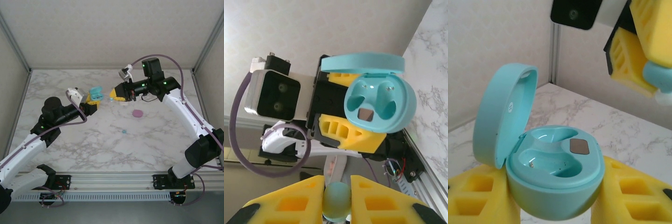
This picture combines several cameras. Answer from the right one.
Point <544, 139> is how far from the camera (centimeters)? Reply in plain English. Point <544, 139> sits 10.0 cm from the camera.
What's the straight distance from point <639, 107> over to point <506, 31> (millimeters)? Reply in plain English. The Euclidean distance from point <639, 107> to point <506, 31> measures 591 mm.
